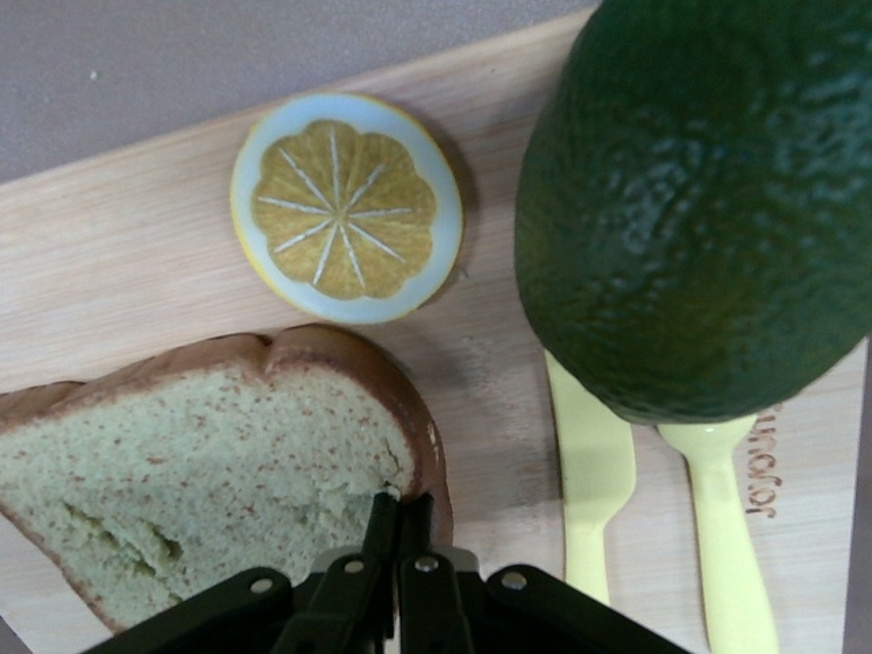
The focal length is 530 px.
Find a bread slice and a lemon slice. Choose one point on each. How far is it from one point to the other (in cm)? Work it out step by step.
Bread slice: at (220, 457), depth ≈ 15.1 cm
Lemon slice: at (346, 210), depth ≈ 13.2 cm
Gap across the image ≈ 7.8 cm
Depth gap = 15.1 - 13.2 = 1.9 cm
Total distance = sqrt(gap across the image^2 + depth gap^2) = sqrt(7.8^2 + 1.9^2) = 8.0 cm
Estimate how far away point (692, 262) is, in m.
0.07
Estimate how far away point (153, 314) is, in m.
0.15
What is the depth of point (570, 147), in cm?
8.0
